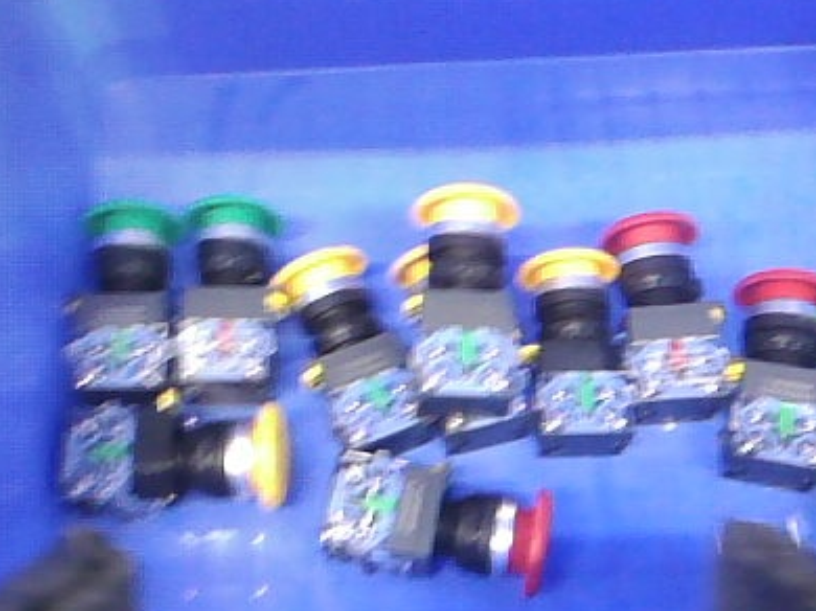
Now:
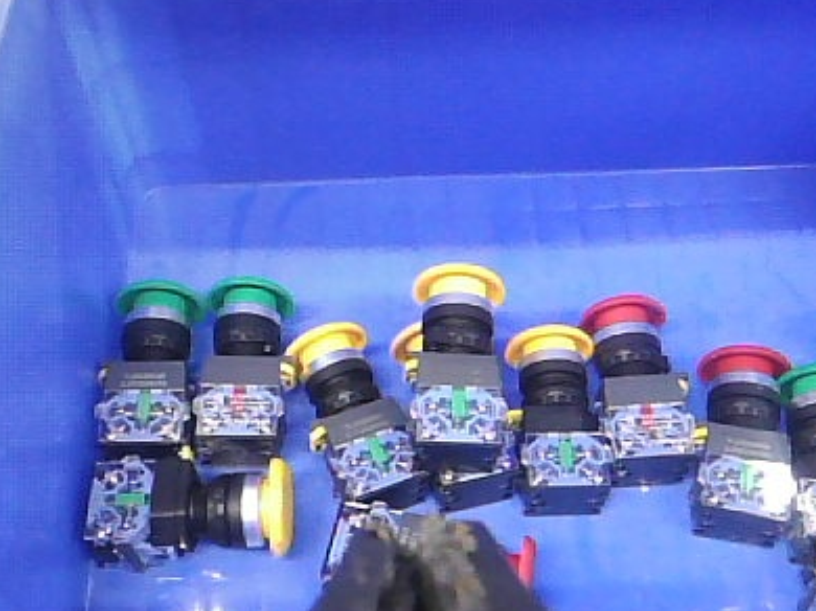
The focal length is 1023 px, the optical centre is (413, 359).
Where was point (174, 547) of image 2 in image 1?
[162, 498]
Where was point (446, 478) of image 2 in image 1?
[454, 423]
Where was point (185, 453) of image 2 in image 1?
[169, 396]
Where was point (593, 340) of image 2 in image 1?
[617, 261]
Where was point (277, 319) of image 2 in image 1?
[265, 240]
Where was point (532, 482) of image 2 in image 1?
[548, 426]
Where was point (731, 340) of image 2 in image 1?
[771, 258]
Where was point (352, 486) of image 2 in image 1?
[352, 433]
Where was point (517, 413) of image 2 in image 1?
[534, 348]
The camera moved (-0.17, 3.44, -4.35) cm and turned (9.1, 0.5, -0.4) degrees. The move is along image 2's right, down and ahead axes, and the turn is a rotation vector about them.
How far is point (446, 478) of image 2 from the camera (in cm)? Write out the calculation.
In image 1: (454, 423)
Lens distortion: small
Without the rotation = (454, 423) rotated by (-9.1, -0.5, 0.4) degrees = (445, 589)
Shift in y = 589 - 478 = 111 px
Pixels from centre = 589 - 359 = 230 px
Depth = (focal length × move down - pixels from centre × move ahead) / shift = (1023 × 3.44 - 230 × (-4.35)) / 111 = (3519.12 - (-1000.5)) / 111 = 4519.62 / 111 = 40.7 cm
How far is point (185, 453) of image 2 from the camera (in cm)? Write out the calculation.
In image 1: (169, 396)
Lens distortion: small
Without the rotation = (169, 396) rotated by (-9.1, -0.5, 0.4) degrees = (154, 559)
Shift in y = 559 - 453 = 106 px
Pixels from centre = 559 - 359 = 200 px
Depth = (focal length × move down - pixels from centre × move ahead) / shift = (1023 × 3.44 - 200 × (-4.35)) / 106 = (3519.12 - (-870)) / 106 = 4389.12 / 106 = 41.4 cm
